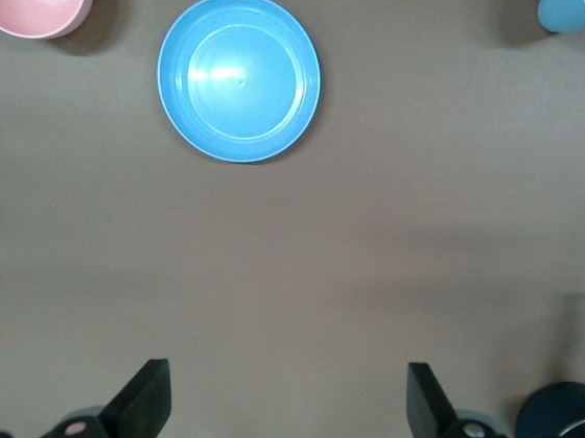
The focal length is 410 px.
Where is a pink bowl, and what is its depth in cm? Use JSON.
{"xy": [27, 4], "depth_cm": 47.9}
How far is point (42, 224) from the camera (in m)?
0.551
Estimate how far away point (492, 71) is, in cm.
52.3
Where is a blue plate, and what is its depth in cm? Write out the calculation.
Pixel: (238, 72)
Endpoints: (158, 77), (320, 77)
Size in pixels = 320 - 158 = 162 px
Physical size ~ 20.0 cm
Depth = focal length * physical size / size in pixels = 410 * 20.0 / 162 = 50.6 cm
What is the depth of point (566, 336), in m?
0.611
